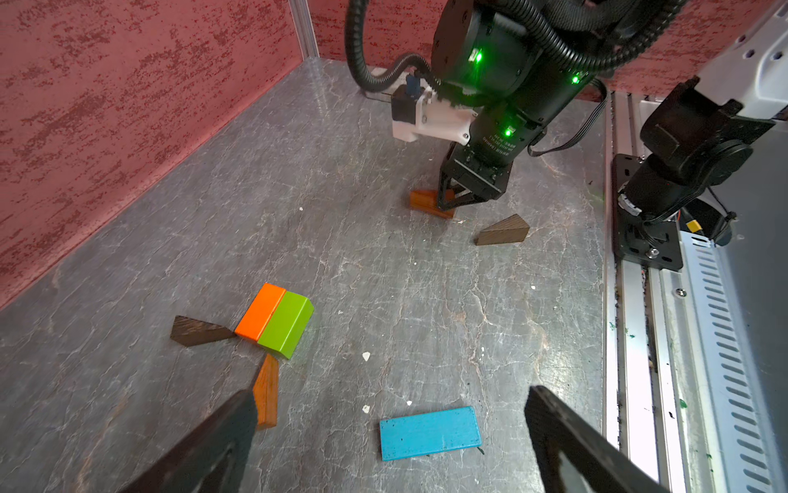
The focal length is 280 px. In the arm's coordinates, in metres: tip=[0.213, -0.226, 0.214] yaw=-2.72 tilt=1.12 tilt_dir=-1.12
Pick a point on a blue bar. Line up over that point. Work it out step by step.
Blue bar: at (417, 435)
Where the gripper would land: (405, 444)
Offset right in the picture ~ 0.011 m
Offset up in the picture ~ 0.006 m
Picture right, in the arm's axes = (cos(yaw), sin(yaw)) = (cos(-2.72), sin(-2.72)) = (-0.912, -0.409)
Picture up, in the arm's axes = (-sin(yaw), cos(yaw)) = (0.409, -0.912)
Move = offset right * picture right + offset up * picture up = 0.011 * (-0.912, -0.409) + 0.006 * (0.409, -0.912) = (-0.008, -0.010) m
New position = tip + move = (0.213, -0.226) + (-0.008, -0.010) = (0.205, -0.236) m
Length of the move = sqrt((-0.008)**2 + (-0.010)**2) = 0.013 m
Lined up before moving (within 0.02 m)? 0.013 < 0.02, so yes
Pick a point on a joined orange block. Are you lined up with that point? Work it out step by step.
Joined orange block: at (255, 319)
Where the gripper would land: (405, 444)
Offset right in the picture ~ -0.160 m
Offset up in the picture ~ 0.107 m
Picture right, in the arm's axes = (cos(yaw), sin(yaw)) = (cos(-2.72), sin(-2.72)) = (-0.912, -0.409)
Picture up, in the arm's axes = (-sin(yaw), cos(yaw)) = (0.409, -0.912)
Move = offset right * picture right + offset up * picture up = -0.160 * (-0.912, -0.409) + 0.107 * (0.409, -0.912) = (0.190, -0.032) m
New position = tip + move = (0.213, -0.226) + (0.190, -0.032) = (0.403, -0.258) m
Length of the move = sqrt(0.190**2 + (-0.032)**2) = 0.193 m
Lined up (within 0.02 m)? 0.193 >= 0.02, so no
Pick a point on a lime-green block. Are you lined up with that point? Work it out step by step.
Lime-green block: at (280, 337)
Where the gripper would land: (405, 444)
Offset right in the picture ~ -0.129 m
Offset up in the picture ~ 0.087 m
Picture right, in the arm's axes = (cos(yaw), sin(yaw)) = (cos(-2.72), sin(-2.72)) = (-0.912, -0.409)
Picture up, in the arm's axes = (-sin(yaw), cos(yaw)) = (0.409, -0.912)
Move = offset right * picture right + offset up * picture up = -0.129 * (-0.912, -0.409) + 0.087 * (0.409, -0.912) = (0.153, -0.027) m
New position = tip + move = (0.213, -0.226) + (0.153, -0.027) = (0.366, -0.253) m
Length of the move = sqrt(0.153**2 + (-0.027)**2) = 0.155 m
Lined up (within 0.02 m)? 0.155 >= 0.02, so no
